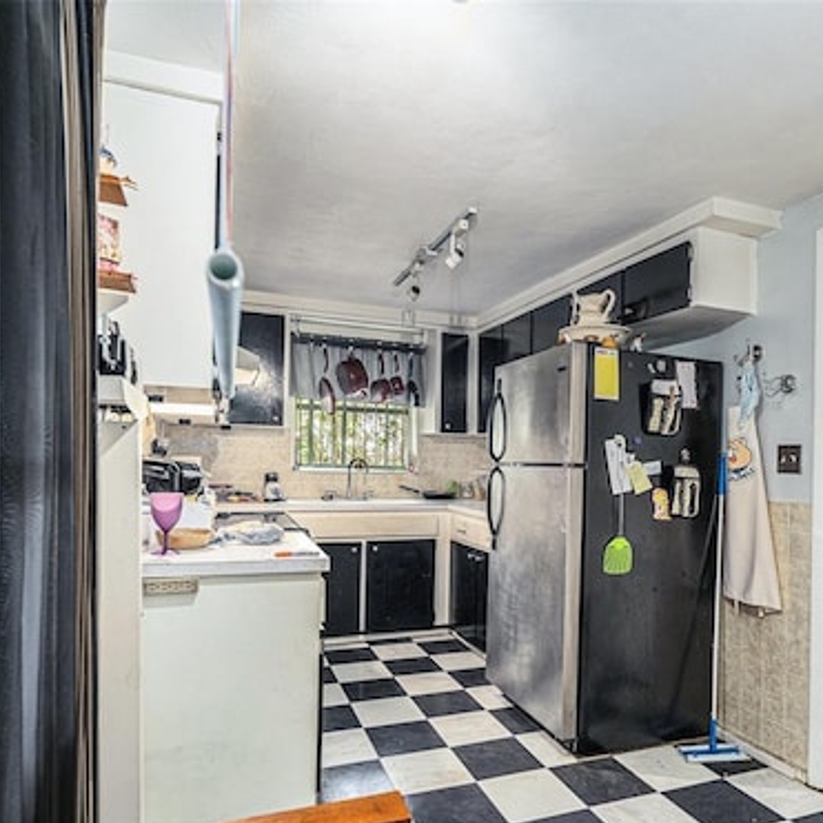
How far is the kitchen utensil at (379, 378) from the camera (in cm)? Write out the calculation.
Endpoints: (382, 354), (379, 402)
Real span ≈ 37.0 cm
Apparent span = √((382 - 379)² + (402 - 354)²) = 48 px
Focal length ≈ 630 px
Depth = focal length · real span / apparent span = 630 · 37.0 / 48 = 485.6 cm
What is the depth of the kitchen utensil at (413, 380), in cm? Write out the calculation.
Endpoints: (413, 353), (414, 407)
Real span ≈ 41.5 cm
Apparent span = √((414 - 413)² + (407 - 353)²) = 54 px
Depth = focal length · real span / apparent span = 630 · 41.5 / 54 = 484.2 cm
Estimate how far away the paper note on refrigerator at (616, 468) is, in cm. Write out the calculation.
Endpoints: (614, 436), (623, 494)
Real span ≈ 25.8 cm
Apparent span = √((623 - 614)² + (494 - 436)²) = 59 px
Depth = focal length · real span / apparent span = 630 · 25.8 / 59 = 275.5 cm
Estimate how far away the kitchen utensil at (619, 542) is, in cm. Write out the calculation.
Endpoints: (621, 495), (616, 576)
Real span ≈ 35.3 cm
Apparent span = √((621 - 616)² + (576 - 495)²) = 81 px
Depth = focal length · real span / apparent span = 630 · 35.3 / 81 = 274.6 cm
